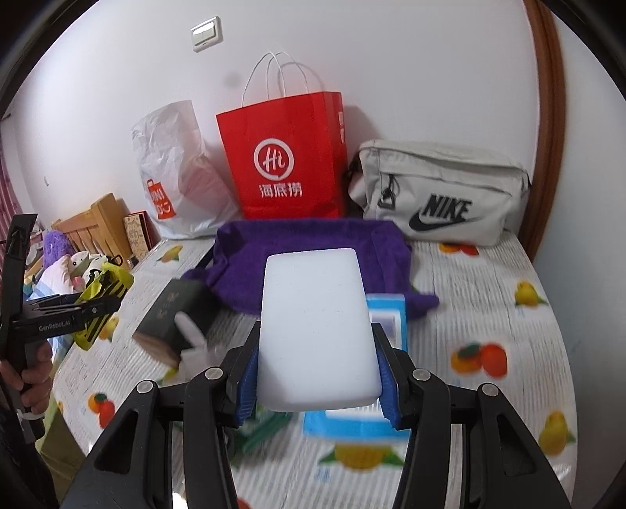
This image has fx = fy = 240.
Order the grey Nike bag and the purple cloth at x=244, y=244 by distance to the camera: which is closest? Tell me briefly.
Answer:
The grey Nike bag sits closer.
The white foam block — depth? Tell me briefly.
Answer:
That's 9.4 centimetres.
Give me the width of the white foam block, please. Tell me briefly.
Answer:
Somewhere near 5.0 centimetres.
